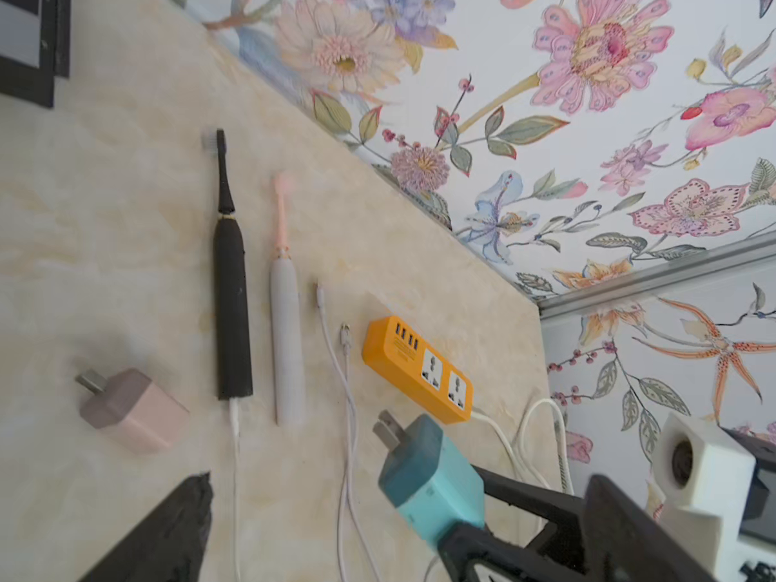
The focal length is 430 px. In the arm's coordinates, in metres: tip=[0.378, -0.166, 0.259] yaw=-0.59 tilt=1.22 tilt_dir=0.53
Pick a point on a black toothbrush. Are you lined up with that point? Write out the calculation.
Black toothbrush: pixel (232, 295)
Spot straight below the gripper: (48, 522)
Gap right in the image ≈ 0.064 m
Gap up in the image ≈ 0.144 m
Image right, in the arm's axes = (cos(yaw), sin(yaw)) = (cos(-0.59), sin(-0.59)) = (0.831, -0.556)
Image up, in the arm's axes = (-sin(yaw), cos(yaw)) = (0.556, 0.831)
Move = gap right × image right + gap up × image up = 0.064 × (0.831, -0.556) + 0.144 × (0.556, 0.831) = (0.133, 0.084) m
Target = tip + move = (0.378, -0.166) + (0.133, 0.084) = (0.511, -0.082) m
Distance to move = √(0.133² + 0.084²) = 0.157 m
Lined up (within 0.02 m)? 0.157 ≥ 0.02, so no
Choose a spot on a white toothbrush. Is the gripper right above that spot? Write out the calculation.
White toothbrush: pixel (287, 343)
Spot straight below the gripper: (48, 522)
Gap right in the image ≈ 0.120 m
Gap up in the image ≈ 0.124 m
Image right, in the arm's axes = (cos(yaw), sin(yaw)) = (cos(-0.59), sin(-0.59)) = (0.831, -0.556)
Image up, in the arm's axes = (-sin(yaw), cos(yaw)) = (0.556, 0.831)
Move = gap right × image right + gap up × image up = 0.120 × (0.831, -0.556) + 0.124 × (0.556, 0.831) = (0.169, 0.036) m
Target = tip + move = (0.378, -0.166) + (0.169, 0.036) = (0.547, -0.130) m
Distance to move = √(0.169² + 0.036²) = 0.173 m
Lined up (within 0.02 m)? 0.173 ≥ 0.02, so no
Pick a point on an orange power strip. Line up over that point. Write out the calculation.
Orange power strip: pixel (416, 367)
Spot straight below the gripper: (48, 522)
Gap right in the image ≈ 0.275 m
Gap up in the image ≈ 0.140 m
Image right, in the arm's axes = (cos(yaw), sin(yaw)) = (cos(-0.59), sin(-0.59)) = (0.831, -0.556)
Image up, in the arm's axes = (-sin(yaw), cos(yaw)) = (0.556, 0.831)
Move = gap right × image right + gap up × image up = 0.275 × (0.831, -0.556) + 0.140 × (0.556, 0.831) = (0.306, -0.037) m
Target = tip + move = (0.378, -0.166) + (0.306, -0.037) = (0.684, -0.203) m
Distance to move = √(0.306² + (-0.037)²) = 0.308 m
Already lined up (within 0.02 m)? 0.308 ≥ 0.02, so no
